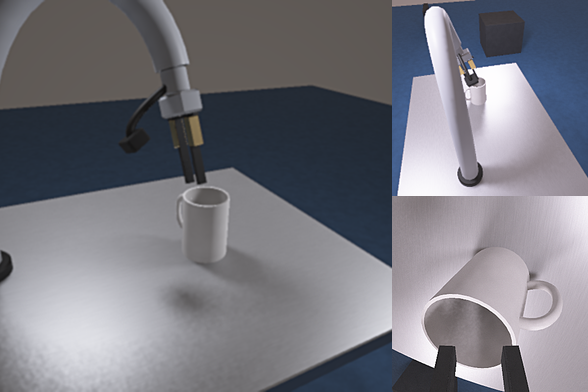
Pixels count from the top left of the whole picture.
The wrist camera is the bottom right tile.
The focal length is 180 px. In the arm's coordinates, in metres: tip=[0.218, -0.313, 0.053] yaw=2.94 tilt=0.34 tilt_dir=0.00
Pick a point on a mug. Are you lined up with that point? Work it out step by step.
Mug: pixel (476, 323)
Where the gripper would land: (511, 273)
Offset right in the picture ≈ -0.029 m
Offset up in the picture ≈ -0.048 m
Picture right, in the arm's axes = (cos(yaw), sin(yaw)) = (cos(2.94), sin(2.94)) = (-0.980, 0.200)
Picture up, in the arm's axes = (-sin(yaw), cos(yaw)) = (-0.200, -0.980)
Move = offset right × picture right + offset up × picture up = -0.029 × (-0.980, 0.200) + (-0.048) × (-0.200, -0.980) = (0.038, 0.041) m
New position = tip + move = (0.218, -0.313) + (0.038, 0.041) = (0.256, -0.272) m
Length of the move = √(0.038² + 0.041²) = 0.056 m
Lined up (within 0.02 m)? 0.056 ≥ 0.02, so no
